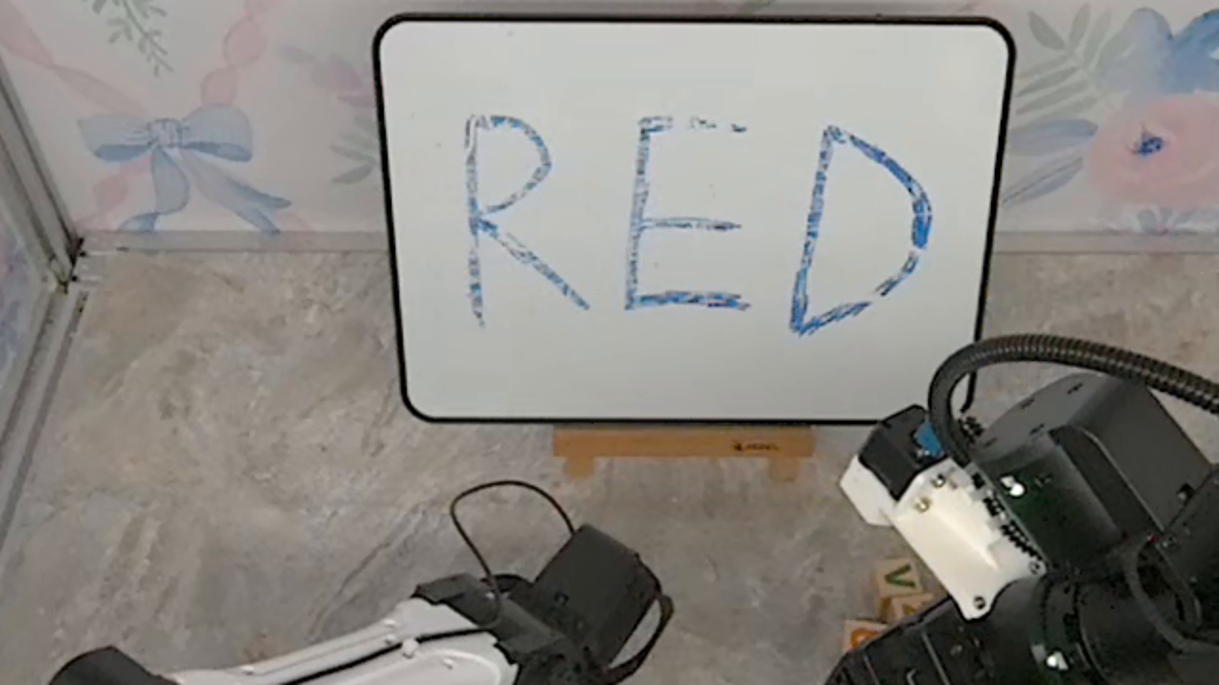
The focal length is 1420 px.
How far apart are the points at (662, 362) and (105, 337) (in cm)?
48.8
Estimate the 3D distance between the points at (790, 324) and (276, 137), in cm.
47.3
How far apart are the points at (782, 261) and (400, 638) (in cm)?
47.7
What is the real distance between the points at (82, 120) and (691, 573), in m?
0.629
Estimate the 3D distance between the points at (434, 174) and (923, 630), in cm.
51.7
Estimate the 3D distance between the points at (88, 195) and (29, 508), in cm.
30.8
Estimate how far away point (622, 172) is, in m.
0.966
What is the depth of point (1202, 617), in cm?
49.8
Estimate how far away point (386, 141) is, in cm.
95.3
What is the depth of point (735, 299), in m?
1.010
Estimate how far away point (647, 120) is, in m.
0.950
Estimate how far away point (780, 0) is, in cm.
108.9
